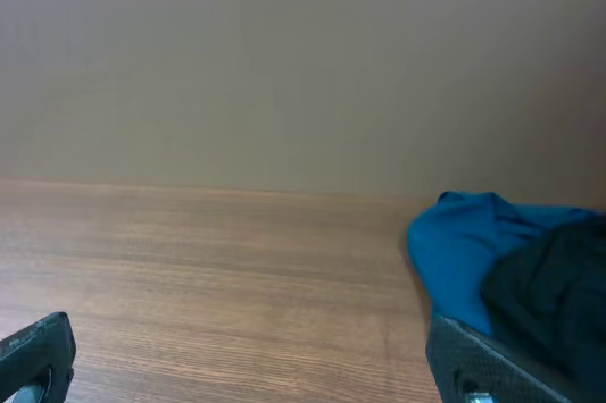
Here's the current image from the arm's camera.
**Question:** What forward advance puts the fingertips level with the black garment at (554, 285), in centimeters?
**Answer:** 17.5

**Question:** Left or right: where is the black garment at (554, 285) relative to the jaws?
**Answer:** right

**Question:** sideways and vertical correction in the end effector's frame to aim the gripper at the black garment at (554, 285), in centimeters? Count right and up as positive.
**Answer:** [24.3, -12.1]

